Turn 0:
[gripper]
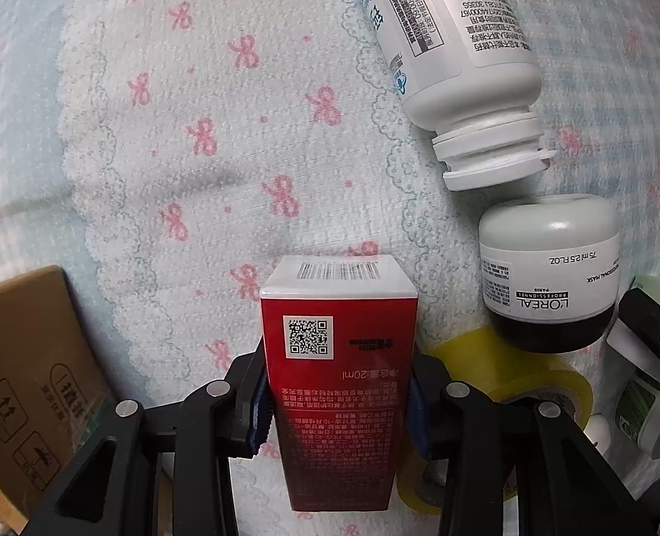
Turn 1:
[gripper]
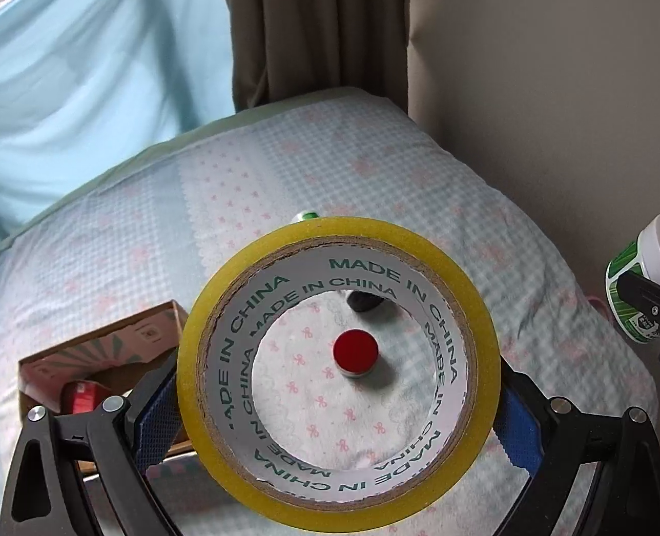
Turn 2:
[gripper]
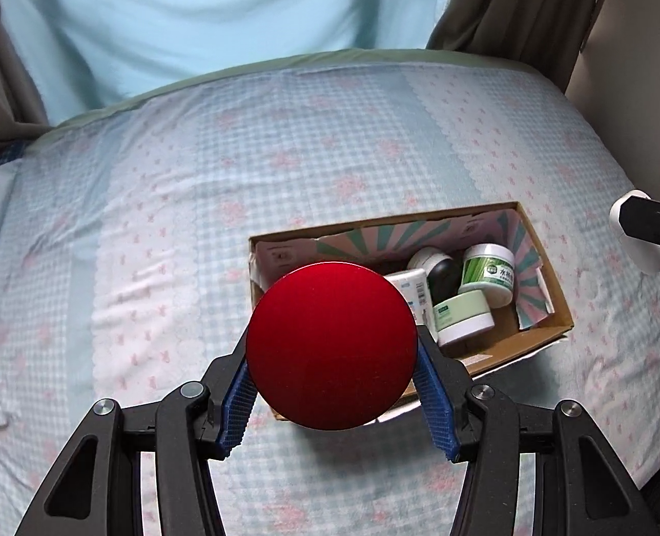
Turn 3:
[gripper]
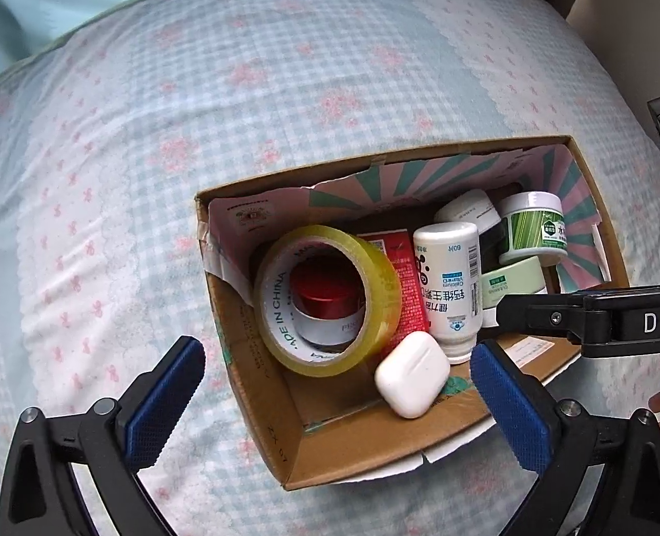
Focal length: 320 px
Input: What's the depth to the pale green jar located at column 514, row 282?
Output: 209 millimeters.
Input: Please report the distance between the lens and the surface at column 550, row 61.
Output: 354 millimeters.
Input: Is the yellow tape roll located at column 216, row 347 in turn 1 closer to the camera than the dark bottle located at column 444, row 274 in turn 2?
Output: Yes.
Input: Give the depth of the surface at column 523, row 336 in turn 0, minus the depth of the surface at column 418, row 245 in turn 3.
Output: -124 millimeters.
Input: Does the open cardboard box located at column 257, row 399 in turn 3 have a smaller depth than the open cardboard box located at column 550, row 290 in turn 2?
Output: Yes.
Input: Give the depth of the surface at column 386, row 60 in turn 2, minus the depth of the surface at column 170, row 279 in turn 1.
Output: 133 millimeters.
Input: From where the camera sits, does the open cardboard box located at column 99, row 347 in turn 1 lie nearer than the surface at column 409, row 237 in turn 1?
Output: No.
